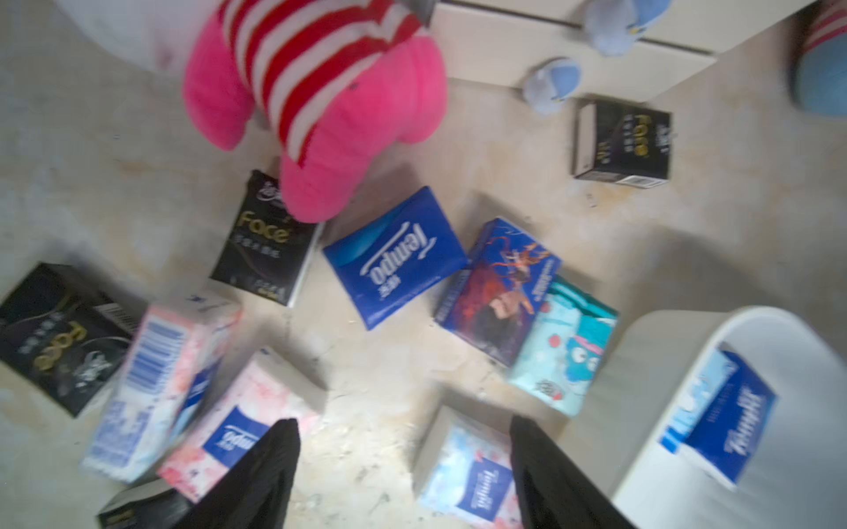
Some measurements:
How much approach distance remains between the fingertips and the pink packet seen at (271, 393) (m)? Round it. Reply in plain English.
Along the tool axis, the pink packet seen at (271, 393) sits beyond the tool tip by 0.05 m.
How much approach distance remains between the fingertips and the black packet seen at (269, 248) (m)? Round it. Reply in plain English.
Along the tool axis, the black packet seen at (269, 248) sits beyond the tool tip by 0.09 m.
Please check if the fingers are aligned to the pink packet seen at (271, 393) within 0.04 m.
no
The black packet seen at (269, 248): lateral and vertical shift needed to align the TCP (m)? Round it. Reply in plain English.
To center the black packet seen at (269, 248) on the tool axis, the gripper moves 0.08 m left and 0.02 m up.
